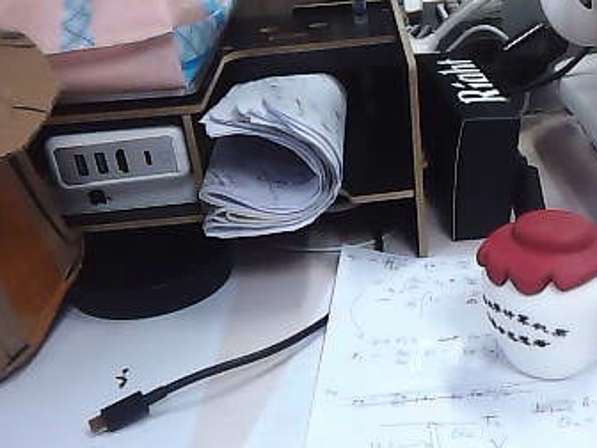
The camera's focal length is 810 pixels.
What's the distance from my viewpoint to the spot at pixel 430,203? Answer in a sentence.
Seen from the camera, the spot at pixel 430,203 lies at a depth of 0.555 m.
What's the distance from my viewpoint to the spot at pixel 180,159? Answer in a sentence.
Seen from the camera, the spot at pixel 180,159 lies at a depth of 0.478 m.
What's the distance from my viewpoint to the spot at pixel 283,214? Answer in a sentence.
Seen from the camera, the spot at pixel 283,214 lies at a depth of 0.450 m.
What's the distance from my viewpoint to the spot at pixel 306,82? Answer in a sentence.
Seen from the camera, the spot at pixel 306,82 lies at a depth of 0.528 m.
